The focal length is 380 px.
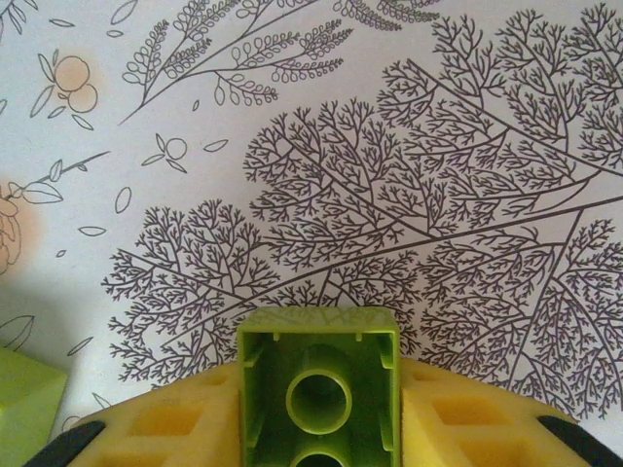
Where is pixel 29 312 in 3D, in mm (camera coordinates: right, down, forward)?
(-80, 22, 105)

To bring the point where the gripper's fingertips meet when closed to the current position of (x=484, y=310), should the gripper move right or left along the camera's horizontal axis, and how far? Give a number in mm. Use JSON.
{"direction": "right", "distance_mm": 40}

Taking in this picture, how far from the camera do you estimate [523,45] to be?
0.090 meters

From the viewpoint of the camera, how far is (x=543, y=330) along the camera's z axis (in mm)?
91

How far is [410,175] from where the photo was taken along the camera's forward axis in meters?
0.094

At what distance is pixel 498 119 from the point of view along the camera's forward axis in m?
0.091

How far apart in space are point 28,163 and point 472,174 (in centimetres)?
11.9

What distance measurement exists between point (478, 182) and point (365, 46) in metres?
0.044

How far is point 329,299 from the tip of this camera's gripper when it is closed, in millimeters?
19

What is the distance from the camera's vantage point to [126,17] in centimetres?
10.1

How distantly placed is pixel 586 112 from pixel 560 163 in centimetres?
1.3

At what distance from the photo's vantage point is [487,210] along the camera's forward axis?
0.092m

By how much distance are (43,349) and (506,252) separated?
4.97 inches

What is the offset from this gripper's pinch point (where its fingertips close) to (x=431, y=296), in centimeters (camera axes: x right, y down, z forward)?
(2.8, -2.0, 0.0)

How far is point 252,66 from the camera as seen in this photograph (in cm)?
9.7

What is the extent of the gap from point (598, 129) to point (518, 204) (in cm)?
2.5

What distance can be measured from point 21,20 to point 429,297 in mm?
132

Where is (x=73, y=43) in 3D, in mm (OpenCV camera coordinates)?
(-66, -52, 102)

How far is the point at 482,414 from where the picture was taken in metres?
0.071

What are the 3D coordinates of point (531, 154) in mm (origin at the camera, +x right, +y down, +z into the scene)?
(52, -19, 91)

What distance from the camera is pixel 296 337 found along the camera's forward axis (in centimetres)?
9.1
